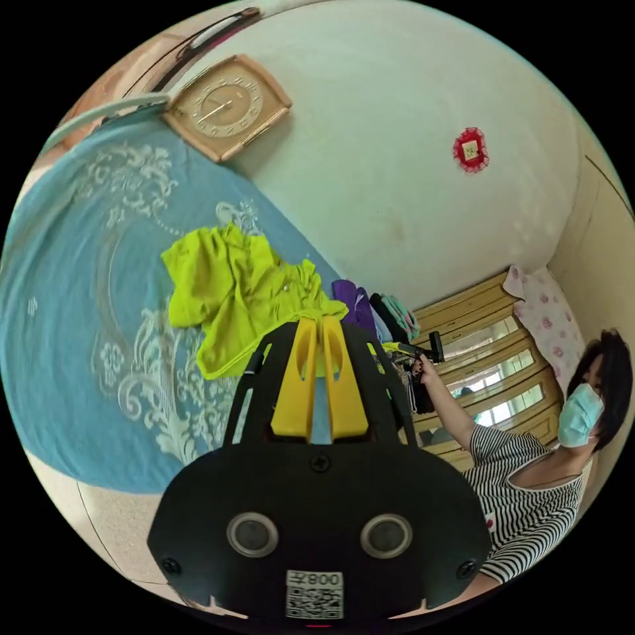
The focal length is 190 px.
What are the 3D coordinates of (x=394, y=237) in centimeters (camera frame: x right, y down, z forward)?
(45.5, -51.8, 100.4)

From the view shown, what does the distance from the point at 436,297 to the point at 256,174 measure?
73.90 inches

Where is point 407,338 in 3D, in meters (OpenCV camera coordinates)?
(0.565, 0.099, 1.110)

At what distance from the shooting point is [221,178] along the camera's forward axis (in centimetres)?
46.1

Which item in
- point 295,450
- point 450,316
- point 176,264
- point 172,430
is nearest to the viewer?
point 295,450

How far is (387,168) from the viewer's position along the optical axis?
63.3cm

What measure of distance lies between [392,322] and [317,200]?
80.8 cm

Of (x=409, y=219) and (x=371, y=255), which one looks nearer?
(x=409, y=219)

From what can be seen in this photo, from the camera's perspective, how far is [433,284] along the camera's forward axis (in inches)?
58.53

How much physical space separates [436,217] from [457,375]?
1.377 metres

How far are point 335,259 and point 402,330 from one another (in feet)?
1.965

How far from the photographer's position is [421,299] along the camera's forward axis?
169.1cm

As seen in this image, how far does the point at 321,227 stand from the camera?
2.954 ft

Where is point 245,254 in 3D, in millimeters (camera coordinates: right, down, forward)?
(-179, -168, 414)

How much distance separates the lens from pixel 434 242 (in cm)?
105.2

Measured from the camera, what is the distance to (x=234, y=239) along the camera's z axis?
0.397 metres

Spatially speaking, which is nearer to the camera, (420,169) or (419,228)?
(420,169)

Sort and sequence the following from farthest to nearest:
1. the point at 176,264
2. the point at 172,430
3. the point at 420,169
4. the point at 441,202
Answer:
1. the point at 441,202
2. the point at 420,169
3. the point at 176,264
4. the point at 172,430

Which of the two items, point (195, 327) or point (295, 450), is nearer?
point (295, 450)

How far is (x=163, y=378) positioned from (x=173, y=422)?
2.69 inches

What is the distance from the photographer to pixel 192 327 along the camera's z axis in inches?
11.47

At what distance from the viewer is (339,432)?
0.200ft

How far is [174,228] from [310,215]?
0.680 meters
